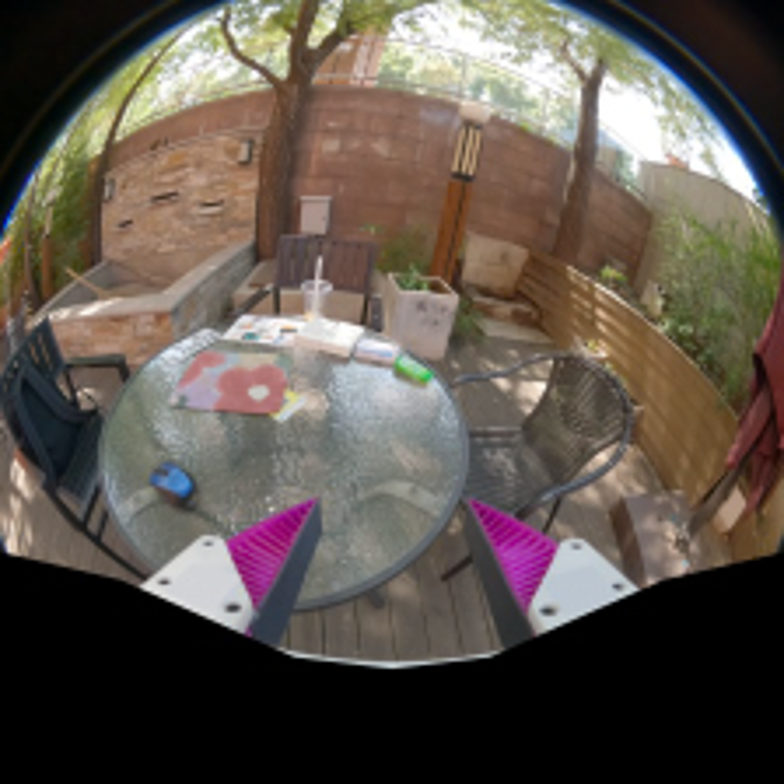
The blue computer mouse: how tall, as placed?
3.0 centimetres
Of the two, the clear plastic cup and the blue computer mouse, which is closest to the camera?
The blue computer mouse
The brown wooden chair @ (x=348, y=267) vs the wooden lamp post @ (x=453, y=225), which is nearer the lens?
The brown wooden chair
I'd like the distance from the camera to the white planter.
203.7 centimetres
